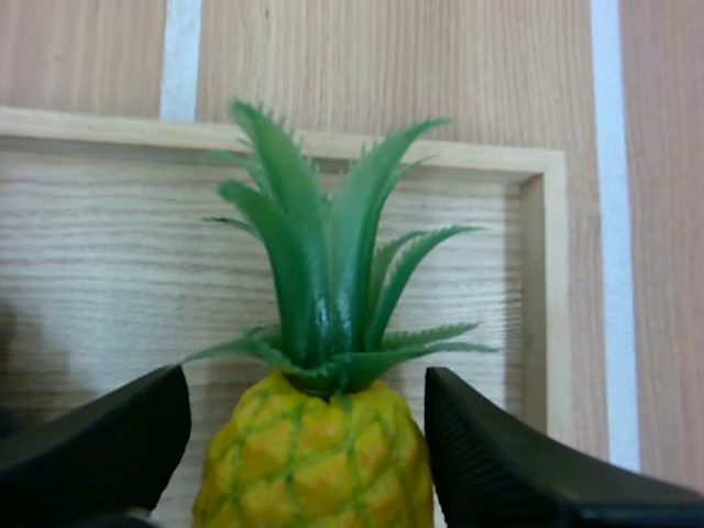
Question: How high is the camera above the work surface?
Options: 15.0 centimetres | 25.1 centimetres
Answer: 15.0 centimetres

